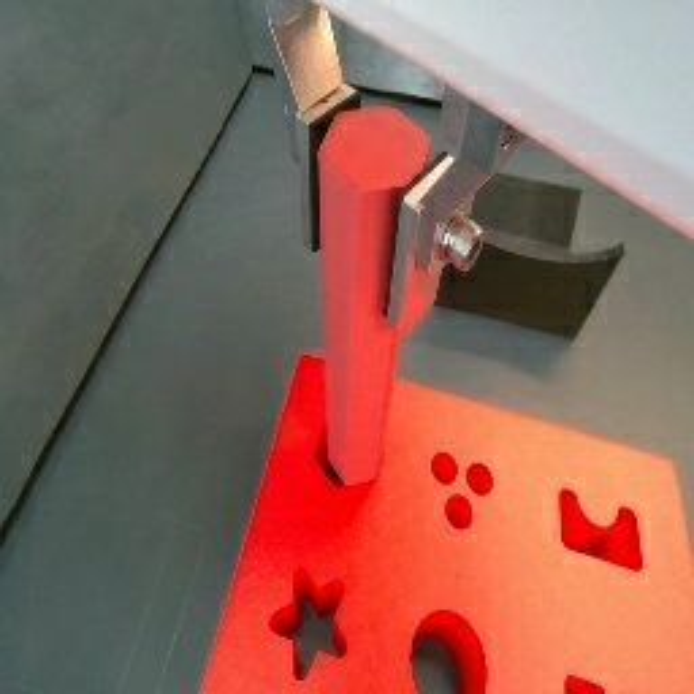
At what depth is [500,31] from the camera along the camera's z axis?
68 millimetres

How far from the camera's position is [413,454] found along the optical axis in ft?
0.802

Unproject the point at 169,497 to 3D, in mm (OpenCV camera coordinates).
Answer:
(-113, 74, 281)

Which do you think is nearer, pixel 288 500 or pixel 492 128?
pixel 492 128

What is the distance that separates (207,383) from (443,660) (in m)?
0.212

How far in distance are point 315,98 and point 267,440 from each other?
0.208 meters

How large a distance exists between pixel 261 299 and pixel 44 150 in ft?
0.589

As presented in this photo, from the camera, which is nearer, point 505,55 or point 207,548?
point 505,55

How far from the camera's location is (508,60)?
6.8 cm

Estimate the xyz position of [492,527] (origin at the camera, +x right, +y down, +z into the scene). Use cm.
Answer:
(8.2, 7.1, 22.6)

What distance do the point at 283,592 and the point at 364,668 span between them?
0.153ft

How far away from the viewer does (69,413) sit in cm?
30.9

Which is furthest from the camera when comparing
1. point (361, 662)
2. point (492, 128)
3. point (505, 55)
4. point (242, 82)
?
point (242, 82)

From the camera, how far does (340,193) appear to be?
0.118 m

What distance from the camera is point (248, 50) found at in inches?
20.73

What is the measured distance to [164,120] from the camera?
0.406 metres

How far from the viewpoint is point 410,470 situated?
0.240m

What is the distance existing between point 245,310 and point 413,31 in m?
0.294

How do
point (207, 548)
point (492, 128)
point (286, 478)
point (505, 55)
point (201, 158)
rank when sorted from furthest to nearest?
1. point (201, 158)
2. point (207, 548)
3. point (286, 478)
4. point (492, 128)
5. point (505, 55)

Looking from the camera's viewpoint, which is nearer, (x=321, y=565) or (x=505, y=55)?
(x=505, y=55)

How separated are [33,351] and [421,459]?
0.265 metres

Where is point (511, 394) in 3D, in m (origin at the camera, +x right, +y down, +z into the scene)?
(0.131, 0.025, 0.323)

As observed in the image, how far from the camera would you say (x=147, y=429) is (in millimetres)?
304
